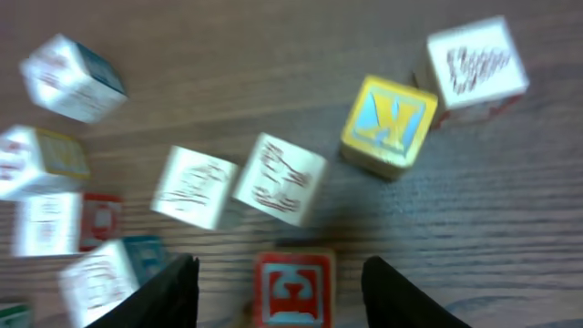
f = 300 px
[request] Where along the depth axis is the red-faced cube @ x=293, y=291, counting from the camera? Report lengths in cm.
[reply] About 11.1 cm.
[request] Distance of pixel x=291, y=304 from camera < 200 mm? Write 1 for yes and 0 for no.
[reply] 1
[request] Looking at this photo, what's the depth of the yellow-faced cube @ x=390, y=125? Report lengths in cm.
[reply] About 11.5 cm.
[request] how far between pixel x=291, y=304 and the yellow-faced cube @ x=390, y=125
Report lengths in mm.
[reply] About 78 mm.
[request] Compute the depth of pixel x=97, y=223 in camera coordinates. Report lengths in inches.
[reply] About 5.9 in.
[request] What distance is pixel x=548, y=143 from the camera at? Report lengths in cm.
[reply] About 13.0 cm.
